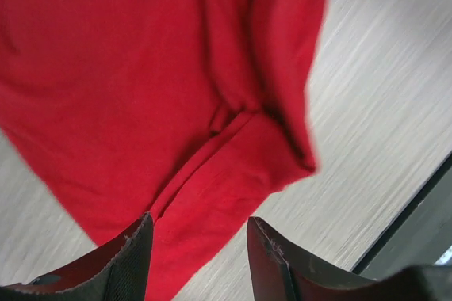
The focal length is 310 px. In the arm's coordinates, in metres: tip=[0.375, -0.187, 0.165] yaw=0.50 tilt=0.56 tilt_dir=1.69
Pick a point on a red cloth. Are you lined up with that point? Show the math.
Red cloth: pixel (143, 100)
Spot straight below the gripper: (165, 145)
Error right in the image ≈ -0.017 m
Error up in the image ≈ 0.041 m
Image right, in the arm's axes = (cos(yaw), sin(yaw)) = (cos(0.50), sin(0.50)) = (0.878, 0.479)
Image up, in the arm's axes = (-sin(yaw), cos(yaw)) = (-0.479, 0.878)
Move = error right × image right + error up × image up = -0.017 × (0.878, 0.479) + 0.041 × (-0.479, 0.878) = (-0.035, 0.028) m
New position = tip + move = (0.375, -0.187) + (-0.035, 0.028) = (0.340, -0.159) m
Length of the move = √((-0.035)² + 0.028²) = 0.045 m
Lined up (within 0.02 m)? 0.045 ≥ 0.02, so no
